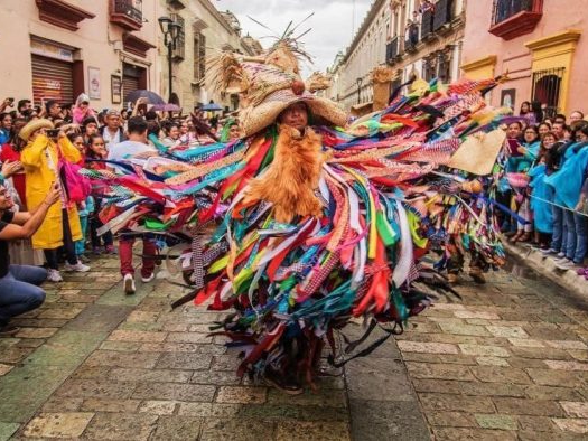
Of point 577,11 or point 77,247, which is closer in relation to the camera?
point 77,247

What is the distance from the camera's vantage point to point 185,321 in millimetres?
4294

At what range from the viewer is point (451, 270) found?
5.56m

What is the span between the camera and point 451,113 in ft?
10.2

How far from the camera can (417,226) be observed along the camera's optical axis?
2668 millimetres

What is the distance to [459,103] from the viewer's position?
3115mm

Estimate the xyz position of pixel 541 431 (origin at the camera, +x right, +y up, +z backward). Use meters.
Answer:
(1.26, -1.08, -2.82)

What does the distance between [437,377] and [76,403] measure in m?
2.14

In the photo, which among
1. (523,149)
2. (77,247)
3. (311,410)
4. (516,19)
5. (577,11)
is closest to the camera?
(311,410)

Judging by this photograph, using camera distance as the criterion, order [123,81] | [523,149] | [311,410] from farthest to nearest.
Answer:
[123,81]
[523,149]
[311,410]

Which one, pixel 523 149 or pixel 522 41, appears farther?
pixel 522 41

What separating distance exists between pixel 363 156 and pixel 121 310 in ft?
8.73

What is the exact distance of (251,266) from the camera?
8.49 ft

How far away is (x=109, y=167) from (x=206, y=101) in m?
18.6

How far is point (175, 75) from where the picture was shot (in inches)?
844

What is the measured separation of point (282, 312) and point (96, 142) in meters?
4.22

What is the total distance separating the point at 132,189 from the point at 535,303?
383 centimetres

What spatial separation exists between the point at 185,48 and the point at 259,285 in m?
21.8

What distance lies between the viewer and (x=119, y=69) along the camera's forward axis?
47.8 feet

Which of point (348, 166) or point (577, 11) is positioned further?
point (577, 11)

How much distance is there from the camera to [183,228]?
9.58ft

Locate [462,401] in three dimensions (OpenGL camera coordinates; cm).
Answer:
(95, -103, -312)

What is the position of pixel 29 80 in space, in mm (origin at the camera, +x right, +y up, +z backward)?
(-5015, 2666, -10191)
